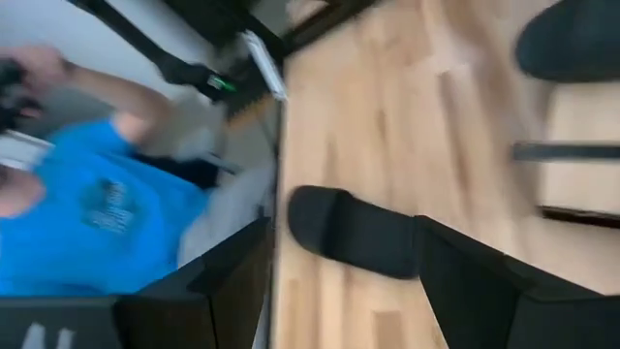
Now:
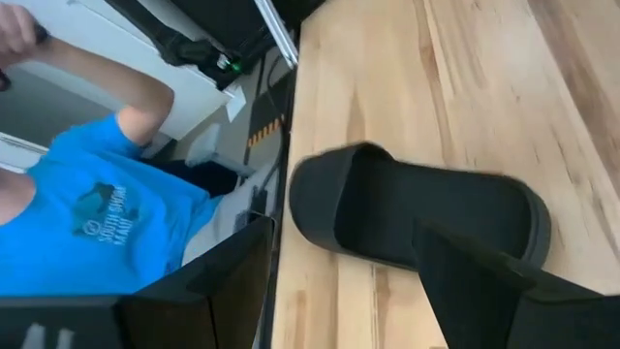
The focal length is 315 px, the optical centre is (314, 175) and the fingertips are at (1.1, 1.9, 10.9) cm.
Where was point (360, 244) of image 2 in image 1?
[334, 252]
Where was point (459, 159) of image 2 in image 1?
[397, 201]
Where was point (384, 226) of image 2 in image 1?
[349, 242]
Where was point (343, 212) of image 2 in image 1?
[325, 233]
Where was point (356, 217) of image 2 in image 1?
[332, 235]
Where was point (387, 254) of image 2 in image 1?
[350, 259]
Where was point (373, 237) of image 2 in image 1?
[342, 248]
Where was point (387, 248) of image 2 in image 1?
[350, 256]
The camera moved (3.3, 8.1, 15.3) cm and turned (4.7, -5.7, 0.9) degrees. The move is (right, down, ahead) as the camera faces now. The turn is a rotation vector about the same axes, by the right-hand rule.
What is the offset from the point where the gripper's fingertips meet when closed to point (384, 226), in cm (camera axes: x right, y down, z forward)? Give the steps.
Match in image 1: (349, 242)
Lens distortion: small
Without the rotation = (349, 242) rotated by (-4.7, 5.7, -0.9) degrees = (384, 270)
Parallax in y = 270 − 226 = 44 px
Pixels from centre = 270 − 175 = 95 px
Depth = (focal length × move down − pixels from centre × move ahead) ÷ parallax = (315 × 8.1 − 95 × 15.3) ÷ 44 = (2551.5 − 1453.5) ÷ 44 = 1098 ÷ 44 = 25.0 cm
Right of the camera = (x − centre x) × depth ÷ focal length = (384 − 314) × 25.0 ÷ 315 = 5.6 cm
Down from the camera = (y − centre y) × depth ÷ focal length = (226 − 175) × 25.0 ÷ 315 = 4.0 cm
From the fingertips = (right, down, depth) − fingertips = (5.6, 4.0, 25.0) − (1.1, 1.9, 10.9) = (4.5, 2.1, 14.1) cm
Between the fingers? no
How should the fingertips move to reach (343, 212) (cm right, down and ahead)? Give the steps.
Match in image 1: (325, 233)
Lens distortion: small
Without the rotation = (325, 233) rotated by (-4.7, 5.7, -0.9) degrees = (358, 260)
Parallax in y = 260 − 212 = 48 px
Pixels from centre = 260 − 175 = 85 px
Depth = (focal length × move down − pixels from centre × move ahead) ÷ parallax = (315 × 8.1 − 85 × 15.3) ÷ 48 = (2551.5 − 1300.5) ÷ 48 = 1251 ÷ 48 = 26.1 cm
Right of the camera = (x − centre x) × depth ÷ focal length = (343 − 314) × 26.1 ÷ 315 = 2.4 cm
Down from the camera = (y − centre y) × depth ÷ focal length = (212 − 175) × 26.1 ÷ 315 = 3.1 cm
From the fingertips = (right, down, depth) − fingertips = (2.4, 3.1, 26.1) − (1.1, 1.9, 10.9) = (1.3, 1.2, 15.2) cm
Between the fingers? no
